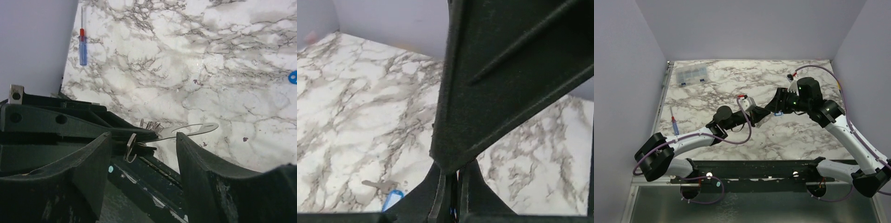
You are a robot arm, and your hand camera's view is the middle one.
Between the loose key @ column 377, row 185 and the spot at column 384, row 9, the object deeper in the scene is the spot at column 384, row 9.
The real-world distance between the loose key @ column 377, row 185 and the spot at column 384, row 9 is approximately 49.4 centimeters.
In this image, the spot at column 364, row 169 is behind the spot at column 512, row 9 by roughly 35.6 centimeters.
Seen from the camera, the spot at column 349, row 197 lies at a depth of 41.4 centimeters.
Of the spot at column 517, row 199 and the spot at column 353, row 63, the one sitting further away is the spot at column 353, row 63.
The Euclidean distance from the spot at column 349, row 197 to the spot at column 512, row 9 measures 38.9 centimeters.
